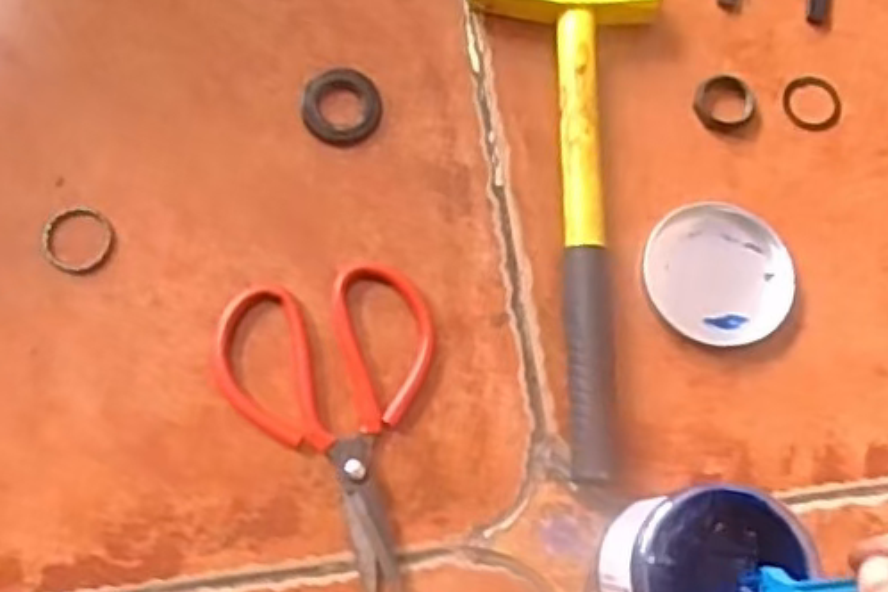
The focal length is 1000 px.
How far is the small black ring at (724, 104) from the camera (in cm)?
61.7
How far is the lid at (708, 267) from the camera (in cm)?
58.6
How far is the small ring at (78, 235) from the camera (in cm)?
58.7
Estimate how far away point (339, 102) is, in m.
0.61
